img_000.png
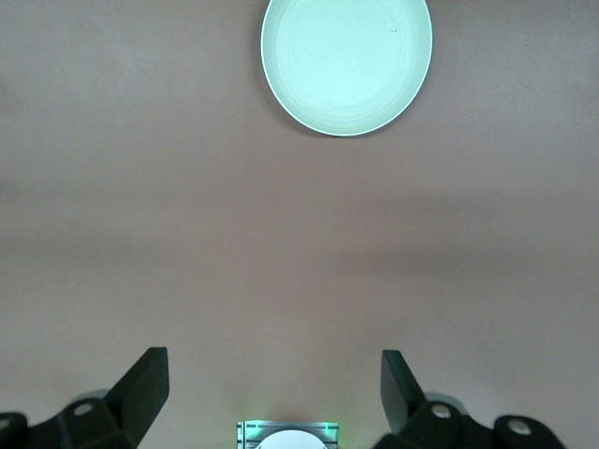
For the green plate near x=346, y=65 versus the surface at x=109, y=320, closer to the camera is the green plate near x=346, y=65.
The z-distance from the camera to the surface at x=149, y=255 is 58.7 centimeters.
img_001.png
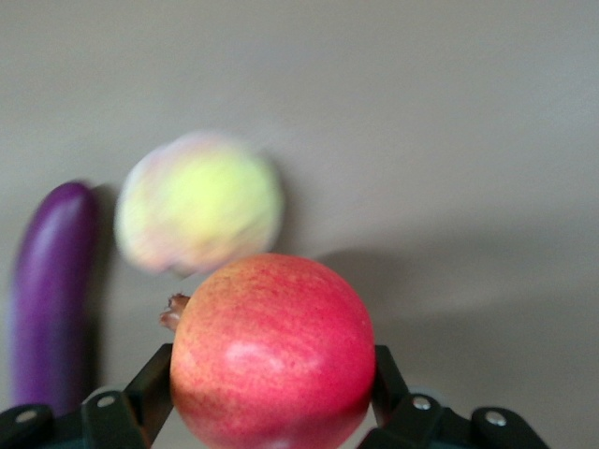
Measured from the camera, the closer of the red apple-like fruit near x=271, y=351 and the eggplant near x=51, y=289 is the red apple-like fruit.
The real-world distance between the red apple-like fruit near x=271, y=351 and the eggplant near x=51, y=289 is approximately 16.9 centimeters.
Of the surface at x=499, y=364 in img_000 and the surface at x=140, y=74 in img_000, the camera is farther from the surface at x=499, y=364 in img_000.
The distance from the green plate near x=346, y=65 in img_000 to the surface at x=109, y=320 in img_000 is 56.8 centimeters.
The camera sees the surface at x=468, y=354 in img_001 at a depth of 22.1 centimeters.
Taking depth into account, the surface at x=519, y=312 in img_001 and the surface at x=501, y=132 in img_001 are 10.9 centimeters apart.
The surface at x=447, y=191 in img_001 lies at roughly 21.8 centimeters from the camera.
